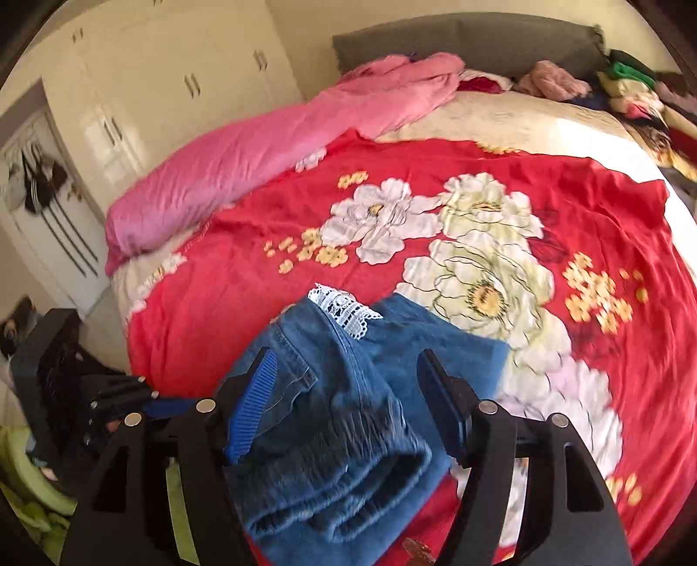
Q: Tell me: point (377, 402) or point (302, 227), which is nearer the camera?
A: point (377, 402)
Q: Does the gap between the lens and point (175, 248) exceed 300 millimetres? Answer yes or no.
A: yes
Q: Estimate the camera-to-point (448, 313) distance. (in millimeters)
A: 220 millimetres
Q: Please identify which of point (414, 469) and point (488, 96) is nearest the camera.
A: point (414, 469)
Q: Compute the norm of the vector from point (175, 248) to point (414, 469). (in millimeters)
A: 601 millimetres
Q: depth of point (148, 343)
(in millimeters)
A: 314 millimetres
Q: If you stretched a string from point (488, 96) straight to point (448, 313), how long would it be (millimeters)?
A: 1357 millimetres
